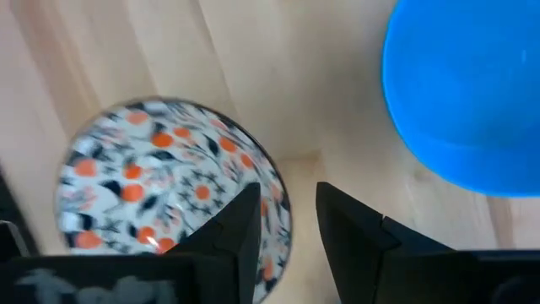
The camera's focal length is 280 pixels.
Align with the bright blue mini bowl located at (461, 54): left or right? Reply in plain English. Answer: My answer: right.
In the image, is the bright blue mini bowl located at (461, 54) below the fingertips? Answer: No.
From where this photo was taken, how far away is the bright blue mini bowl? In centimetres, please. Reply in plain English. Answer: Maybe 15.3 cm.
